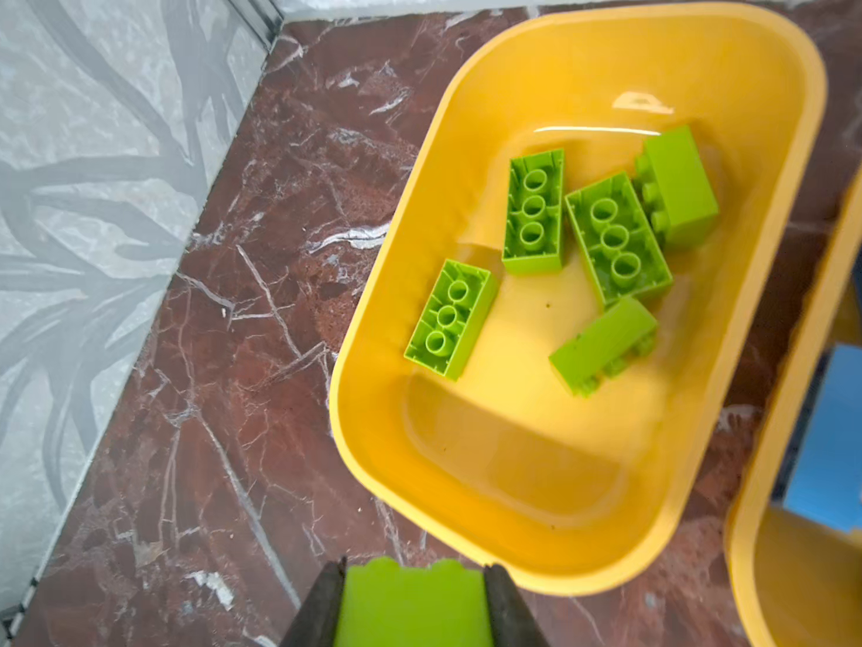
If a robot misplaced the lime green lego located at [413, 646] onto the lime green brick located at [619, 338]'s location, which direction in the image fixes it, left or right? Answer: left
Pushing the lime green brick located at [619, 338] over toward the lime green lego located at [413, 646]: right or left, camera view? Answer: left
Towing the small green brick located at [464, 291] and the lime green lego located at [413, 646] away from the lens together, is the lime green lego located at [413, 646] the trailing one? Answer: yes
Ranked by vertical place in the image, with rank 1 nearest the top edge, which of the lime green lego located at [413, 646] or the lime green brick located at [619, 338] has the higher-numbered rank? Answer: the lime green lego
